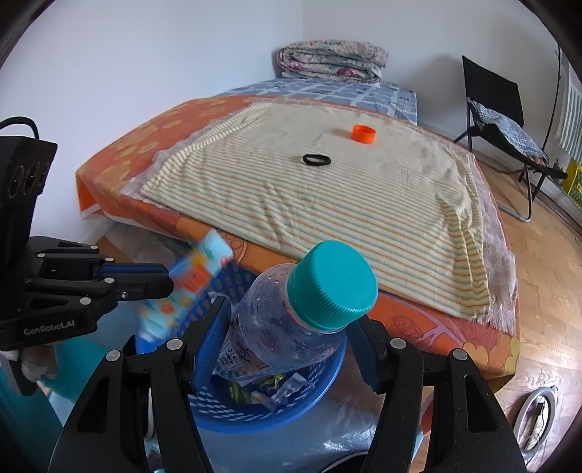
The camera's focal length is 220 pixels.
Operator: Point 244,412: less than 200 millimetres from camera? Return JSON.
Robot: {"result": false}
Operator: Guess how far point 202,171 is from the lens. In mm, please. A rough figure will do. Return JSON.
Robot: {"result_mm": 325}
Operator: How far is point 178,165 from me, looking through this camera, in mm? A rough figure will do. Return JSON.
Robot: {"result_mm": 342}
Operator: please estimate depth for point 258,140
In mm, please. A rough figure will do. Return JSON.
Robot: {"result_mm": 384}
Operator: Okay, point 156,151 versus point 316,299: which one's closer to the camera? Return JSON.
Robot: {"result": "point 316,299"}
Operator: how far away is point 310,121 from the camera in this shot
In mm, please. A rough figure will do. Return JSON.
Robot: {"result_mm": 446}
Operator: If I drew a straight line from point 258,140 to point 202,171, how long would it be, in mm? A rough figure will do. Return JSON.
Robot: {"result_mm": 126}
